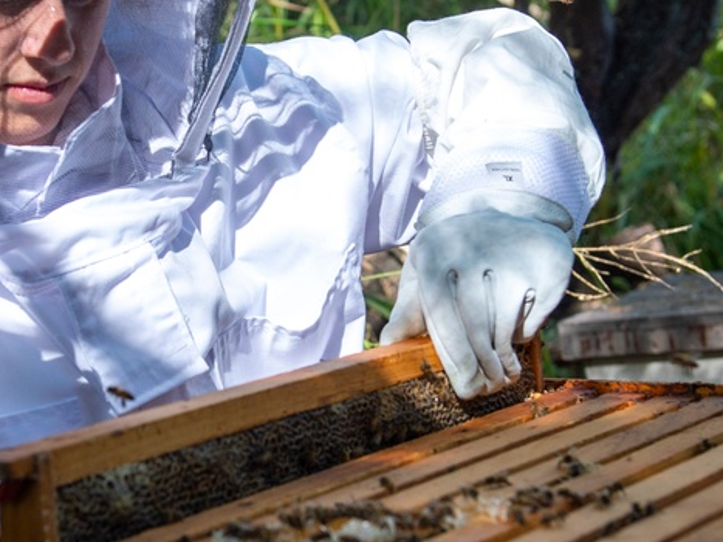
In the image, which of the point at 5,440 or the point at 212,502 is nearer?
the point at 212,502

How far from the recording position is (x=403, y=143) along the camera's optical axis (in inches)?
88.2

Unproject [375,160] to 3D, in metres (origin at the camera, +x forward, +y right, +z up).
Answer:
(2.23, 0.02, 0.18)

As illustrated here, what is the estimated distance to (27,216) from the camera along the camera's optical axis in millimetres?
1747

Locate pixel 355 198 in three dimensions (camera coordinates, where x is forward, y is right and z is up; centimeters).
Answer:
(208, -1, 11)

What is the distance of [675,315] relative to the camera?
3.11 metres

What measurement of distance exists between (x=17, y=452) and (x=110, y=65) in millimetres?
900

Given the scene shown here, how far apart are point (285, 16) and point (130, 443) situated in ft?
11.1

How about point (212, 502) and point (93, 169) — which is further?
point (93, 169)

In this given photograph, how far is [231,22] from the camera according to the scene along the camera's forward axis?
82.4 inches

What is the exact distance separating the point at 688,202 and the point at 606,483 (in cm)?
413

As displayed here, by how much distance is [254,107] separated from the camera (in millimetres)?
2103

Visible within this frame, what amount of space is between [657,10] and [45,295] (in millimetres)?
2366

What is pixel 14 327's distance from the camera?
1.69 metres

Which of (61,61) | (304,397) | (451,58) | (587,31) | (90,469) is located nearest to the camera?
(90,469)

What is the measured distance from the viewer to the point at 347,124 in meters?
2.18

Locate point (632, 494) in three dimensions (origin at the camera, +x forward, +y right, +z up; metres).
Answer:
(1.30, 0.24, -0.20)

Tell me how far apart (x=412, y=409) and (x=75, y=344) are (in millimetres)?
414

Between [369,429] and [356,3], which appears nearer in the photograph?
[369,429]

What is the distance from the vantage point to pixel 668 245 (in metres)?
5.00

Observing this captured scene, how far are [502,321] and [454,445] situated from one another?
0.19 meters

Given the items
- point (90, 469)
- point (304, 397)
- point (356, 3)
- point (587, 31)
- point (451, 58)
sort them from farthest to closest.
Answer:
point (356, 3), point (587, 31), point (451, 58), point (304, 397), point (90, 469)

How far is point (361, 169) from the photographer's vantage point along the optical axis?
6.93 ft
